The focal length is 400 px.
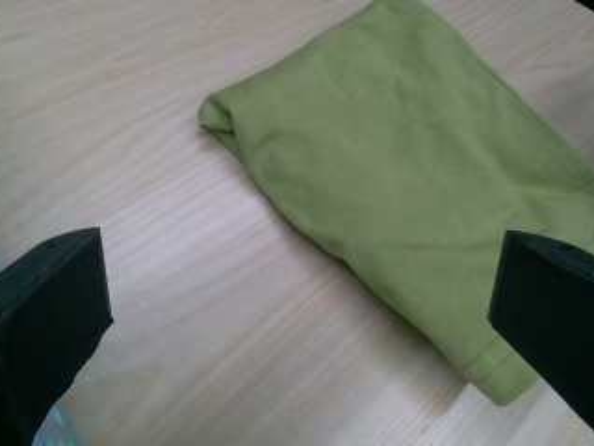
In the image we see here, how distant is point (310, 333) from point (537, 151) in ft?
0.575

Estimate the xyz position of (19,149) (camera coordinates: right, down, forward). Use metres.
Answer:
(-0.158, -0.042, 0.216)

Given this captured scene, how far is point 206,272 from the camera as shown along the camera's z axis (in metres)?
0.201

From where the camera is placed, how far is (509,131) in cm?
25.4

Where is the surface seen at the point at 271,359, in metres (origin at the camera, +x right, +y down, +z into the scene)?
(-0.012, 0.063, 0.185)

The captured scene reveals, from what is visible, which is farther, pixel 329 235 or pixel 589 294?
pixel 329 235

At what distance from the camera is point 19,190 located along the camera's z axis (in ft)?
0.666

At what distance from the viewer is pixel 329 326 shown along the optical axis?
0.199 meters

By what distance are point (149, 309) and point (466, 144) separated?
0.660 ft

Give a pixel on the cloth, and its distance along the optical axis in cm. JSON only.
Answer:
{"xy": [414, 177], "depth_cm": 23.7}

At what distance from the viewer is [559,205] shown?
24.1 cm

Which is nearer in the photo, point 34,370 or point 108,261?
point 34,370

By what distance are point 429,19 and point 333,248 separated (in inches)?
7.08

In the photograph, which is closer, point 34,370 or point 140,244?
point 34,370

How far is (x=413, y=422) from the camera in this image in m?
0.184

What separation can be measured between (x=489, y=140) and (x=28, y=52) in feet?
0.997

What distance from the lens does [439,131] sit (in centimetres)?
24.7

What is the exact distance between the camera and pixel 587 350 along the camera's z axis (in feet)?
0.242
